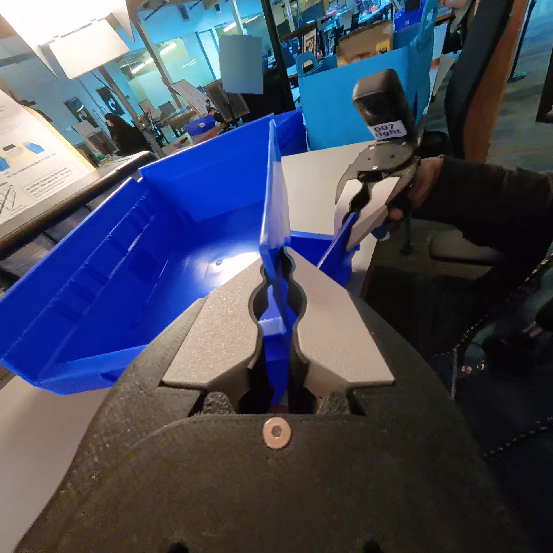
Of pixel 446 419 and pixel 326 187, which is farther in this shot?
pixel 326 187

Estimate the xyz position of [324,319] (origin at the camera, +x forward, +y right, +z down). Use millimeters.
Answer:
(84, 18, 16)

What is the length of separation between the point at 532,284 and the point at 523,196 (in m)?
0.120

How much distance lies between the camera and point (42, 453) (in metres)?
0.312

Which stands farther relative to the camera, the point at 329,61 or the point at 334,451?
the point at 329,61

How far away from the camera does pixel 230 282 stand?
105 millimetres

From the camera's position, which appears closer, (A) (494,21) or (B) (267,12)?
(A) (494,21)

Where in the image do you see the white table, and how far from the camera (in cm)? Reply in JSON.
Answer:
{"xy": [311, 185], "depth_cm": 58.1}

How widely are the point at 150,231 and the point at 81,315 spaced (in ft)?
0.473

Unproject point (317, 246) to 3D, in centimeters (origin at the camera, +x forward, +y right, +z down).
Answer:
(35.2, 6.2, -4.5)

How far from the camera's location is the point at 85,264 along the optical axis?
22.7cm

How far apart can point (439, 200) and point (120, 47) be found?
89.2cm

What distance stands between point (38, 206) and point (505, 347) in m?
0.651

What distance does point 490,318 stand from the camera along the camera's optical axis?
308 millimetres

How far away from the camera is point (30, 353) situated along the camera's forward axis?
17.2 centimetres

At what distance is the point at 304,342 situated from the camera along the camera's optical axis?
0.249ft

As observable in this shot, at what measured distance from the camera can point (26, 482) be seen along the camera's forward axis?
0.950 ft

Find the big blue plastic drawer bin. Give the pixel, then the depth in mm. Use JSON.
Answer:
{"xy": [125, 269], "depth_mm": 267}

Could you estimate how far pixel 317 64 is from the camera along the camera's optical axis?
956mm
